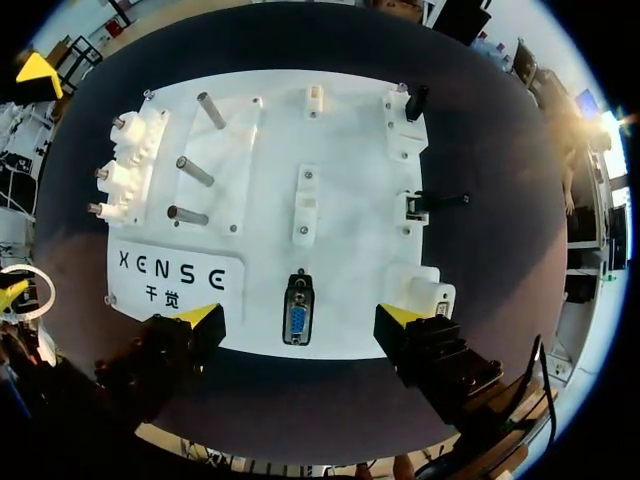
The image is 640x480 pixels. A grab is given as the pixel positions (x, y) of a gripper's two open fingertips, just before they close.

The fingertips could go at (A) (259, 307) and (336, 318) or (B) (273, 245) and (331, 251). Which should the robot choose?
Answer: A

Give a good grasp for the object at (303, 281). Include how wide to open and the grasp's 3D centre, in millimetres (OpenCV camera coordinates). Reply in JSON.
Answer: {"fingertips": [[270, 299], [328, 303]], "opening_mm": 38, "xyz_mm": [-6, 45, 135]}

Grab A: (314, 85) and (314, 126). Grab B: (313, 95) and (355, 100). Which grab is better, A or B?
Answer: A

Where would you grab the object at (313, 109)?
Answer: [[292, 101], [336, 106]]

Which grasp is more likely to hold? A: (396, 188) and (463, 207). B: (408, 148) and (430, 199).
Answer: A

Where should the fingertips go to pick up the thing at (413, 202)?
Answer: [[426, 176], [444, 229]]

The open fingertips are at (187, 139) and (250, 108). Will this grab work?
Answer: Yes

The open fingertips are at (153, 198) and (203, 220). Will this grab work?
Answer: No

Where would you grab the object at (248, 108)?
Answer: [[201, 197], [207, 156]]

